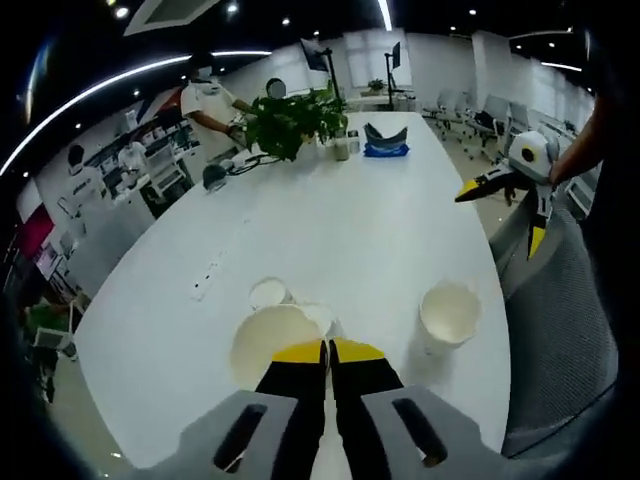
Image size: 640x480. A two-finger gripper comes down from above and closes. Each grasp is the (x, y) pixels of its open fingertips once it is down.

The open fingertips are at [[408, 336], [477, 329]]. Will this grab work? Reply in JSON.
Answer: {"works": true}

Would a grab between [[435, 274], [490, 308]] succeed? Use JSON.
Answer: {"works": false, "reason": "slips"}

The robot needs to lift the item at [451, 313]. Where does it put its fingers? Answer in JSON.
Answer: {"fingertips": [[414, 302], [473, 341]]}

